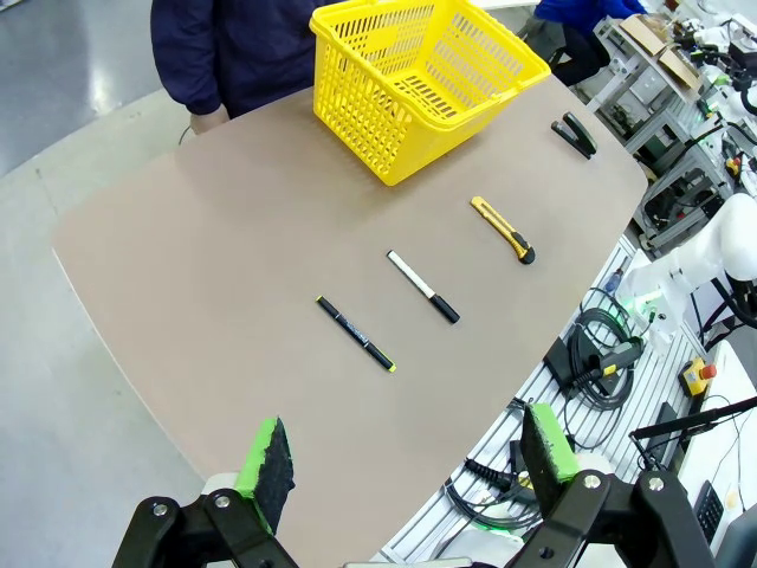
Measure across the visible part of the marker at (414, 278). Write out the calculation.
Physical size ≈ 13.7 cm
Edge pixels: (388, 252), (457, 321)
Apparent size = sqrt((457 - 388)^2 + (321 - 252)^2) = 98 px
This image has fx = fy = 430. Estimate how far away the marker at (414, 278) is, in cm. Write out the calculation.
Distance = focal length * physical size / apparent size = 430 * 13.7 / 98 = 60.1 cm
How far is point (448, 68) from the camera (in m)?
0.75
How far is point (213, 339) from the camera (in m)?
0.48
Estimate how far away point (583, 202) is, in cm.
81.2
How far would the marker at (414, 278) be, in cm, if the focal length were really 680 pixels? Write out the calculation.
Distance = focal length * physical size / apparent size = 680 * 13.7 / 98 = 95.1 cm
